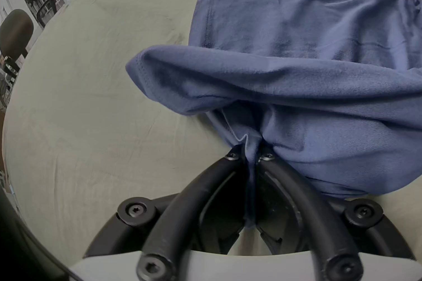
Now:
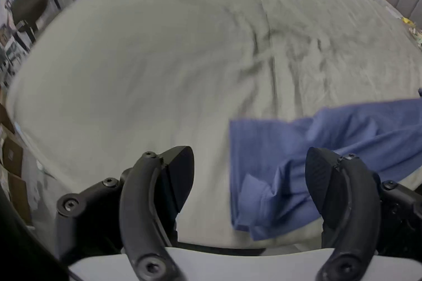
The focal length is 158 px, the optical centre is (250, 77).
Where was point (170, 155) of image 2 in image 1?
on the gripper
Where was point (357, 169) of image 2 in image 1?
on the gripper
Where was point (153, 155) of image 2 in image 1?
on the gripper
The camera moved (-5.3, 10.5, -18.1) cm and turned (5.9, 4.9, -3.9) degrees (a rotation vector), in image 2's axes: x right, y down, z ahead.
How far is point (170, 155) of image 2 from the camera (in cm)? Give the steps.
Same point in image 1: it moves with the camera, so can't triangulate
Estimated depth ≈ 8.0 cm
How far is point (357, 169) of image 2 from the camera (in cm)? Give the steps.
Same point in image 1: it moves with the camera, so can't triangulate
Estimated depth ≈ 5.7 cm
